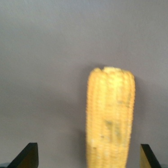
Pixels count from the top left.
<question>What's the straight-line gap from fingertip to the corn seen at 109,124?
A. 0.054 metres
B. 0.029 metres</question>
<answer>B</answer>
